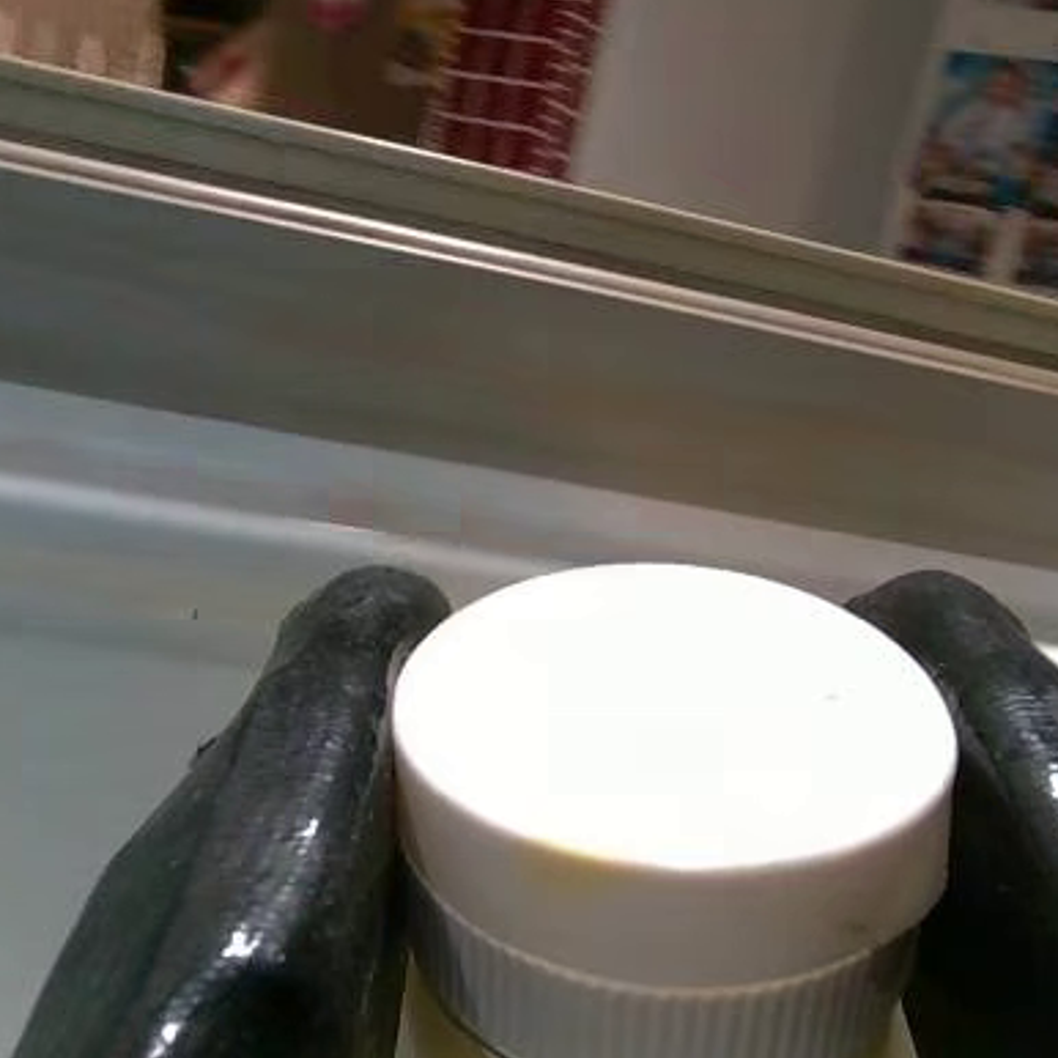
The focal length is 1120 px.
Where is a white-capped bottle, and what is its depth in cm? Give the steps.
Location: (672, 774)
Edges: (412, 899), (933, 899)
Span in the image = 933 - 412 = 521 px
Real span: about 3.1 cm
Depth = focal length * real span / span in the image = 1120 * 3.1 / 521 = 6.7 cm
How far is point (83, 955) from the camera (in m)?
0.06
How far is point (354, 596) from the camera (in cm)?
8.9
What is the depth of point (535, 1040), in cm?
6.5
